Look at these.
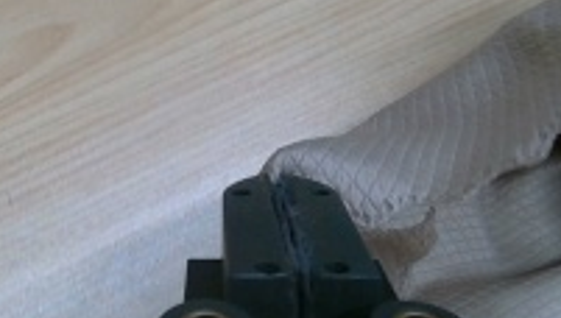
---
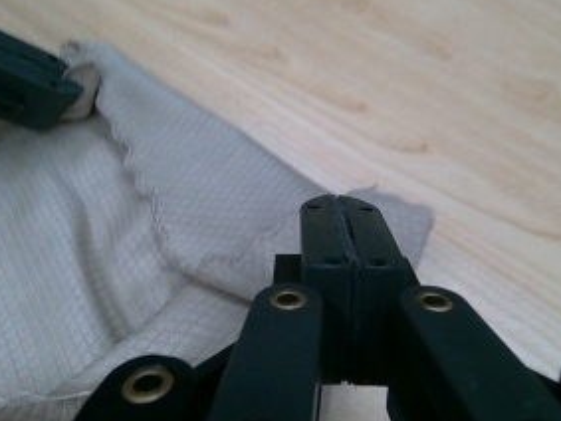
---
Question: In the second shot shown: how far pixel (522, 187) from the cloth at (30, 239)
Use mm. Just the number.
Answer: 184

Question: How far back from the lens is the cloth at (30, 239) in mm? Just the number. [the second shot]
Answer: 143

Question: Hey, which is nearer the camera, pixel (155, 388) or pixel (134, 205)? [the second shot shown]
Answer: pixel (155, 388)

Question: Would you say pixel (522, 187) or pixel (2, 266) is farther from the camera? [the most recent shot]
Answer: pixel (522, 187)

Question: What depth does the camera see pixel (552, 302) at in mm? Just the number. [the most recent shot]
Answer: 148

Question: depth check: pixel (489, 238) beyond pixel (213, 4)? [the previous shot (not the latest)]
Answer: No.

